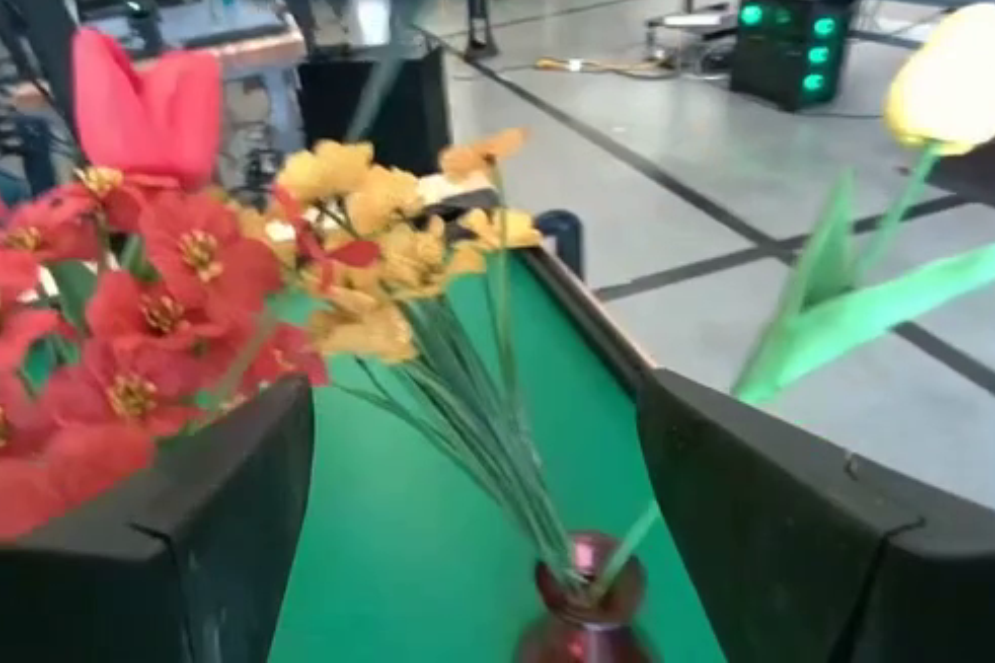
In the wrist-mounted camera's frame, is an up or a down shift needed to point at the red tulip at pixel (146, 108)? up
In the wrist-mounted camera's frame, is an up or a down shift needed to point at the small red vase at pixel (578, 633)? down
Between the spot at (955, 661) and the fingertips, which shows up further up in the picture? the fingertips
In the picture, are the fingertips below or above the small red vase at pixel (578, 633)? above
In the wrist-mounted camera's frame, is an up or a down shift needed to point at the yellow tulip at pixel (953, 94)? up
